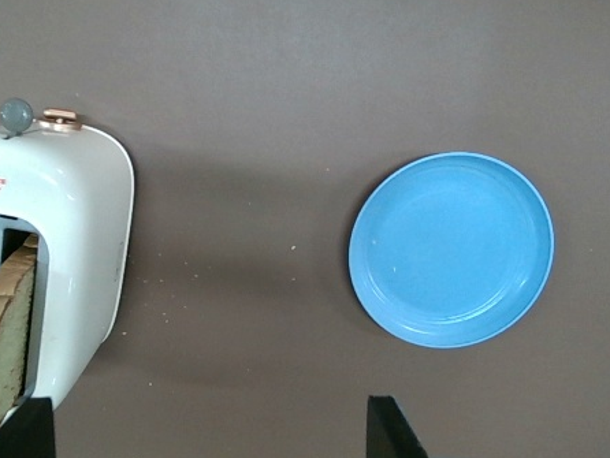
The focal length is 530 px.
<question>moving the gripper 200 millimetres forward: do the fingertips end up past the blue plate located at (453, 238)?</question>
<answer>no</answer>
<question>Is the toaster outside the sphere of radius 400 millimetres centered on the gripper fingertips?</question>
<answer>no</answer>
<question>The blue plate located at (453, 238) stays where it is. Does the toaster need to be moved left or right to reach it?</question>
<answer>right</answer>
